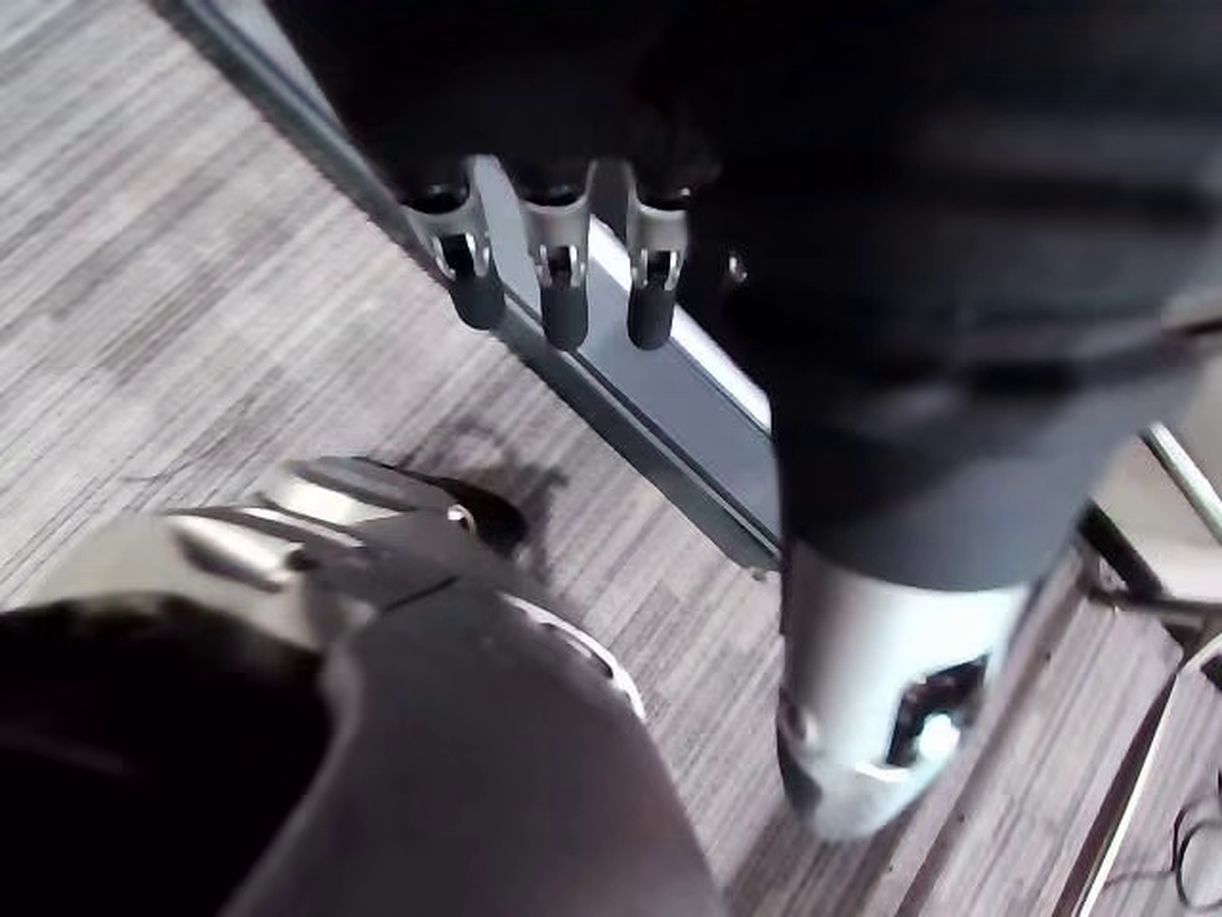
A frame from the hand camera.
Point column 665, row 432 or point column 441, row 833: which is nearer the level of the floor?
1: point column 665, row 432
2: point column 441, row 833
1
